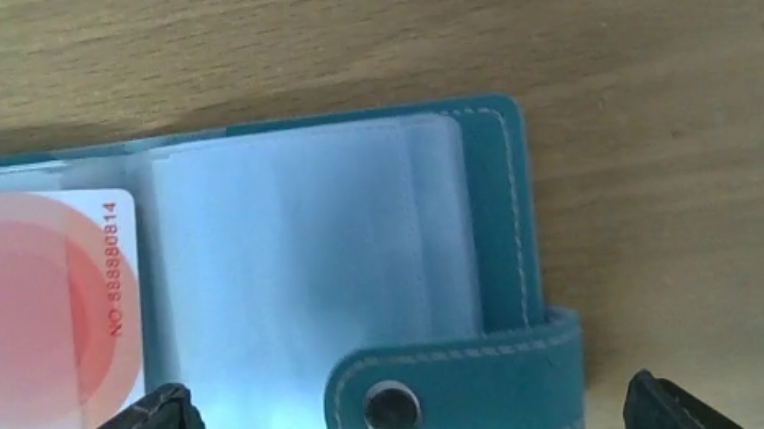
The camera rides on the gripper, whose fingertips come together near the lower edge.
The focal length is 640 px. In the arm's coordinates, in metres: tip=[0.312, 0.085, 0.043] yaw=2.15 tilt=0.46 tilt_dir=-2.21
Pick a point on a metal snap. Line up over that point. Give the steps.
Metal snap: at (394, 408)
Going straight down, the gripper lands at: (428, 392)
Offset right in the image: about -0.005 m
Offset up in the image: about -0.003 m
Image right, in the arm's axes = (cos(yaw), sin(yaw)) = (cos(2.15), sin(2.15)) = (-0.547, 0.837)
Image up, in the arm's axes = (-sin(yaw), cos(yaw)) = (-0.837, -0.547)
Move = offset right * image right + offset up * image up = -0.005 * (-0.547, 0.837) + (-0.003) * (-0.837, -0.547) = (0.005, -0.003) m
Goal = tip + move = (0.312, 0.085) + (0.005, -0.003) = (0.317, 0.082) m
Length of the move = sqrt(0.005^2 + (-0.003)^2) = 0.006 m
Already lined up (within 0.02 m)? 0.006 < 0.02, so yes
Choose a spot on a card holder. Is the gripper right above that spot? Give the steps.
Card holder: at (495, 397)
Going straight down, the gripper lands at: (428, 392)
Offset right in the image: about 0.012 m
Offset up in the image: about 0.000 m
Image right, in the arm's axes = (cos(yaw), sin(yaw)) = (cos(2.15), sin(2.15)) = (-0.547, 0.837)
Image up, in the arm's axes = (-sin(yaw), cos(yaw)) = (-0.837, -0.547)
Move = offset right * image right + offset up * image up = 0.012 * (-0.547, 0.837) + 0.000 * (-0.837, -0.547) = (-0.007, 0.010) m
Goal = tip + move = (0.312, 0.085) + (-0.007, 0.010) = (0.305, 0.095) m
Length of the move = sqrt((-0.007)^2 + 0.010^2) = 0.012 m
Lined up (within 0.02 m)? 0.012 < 0.02, so yes
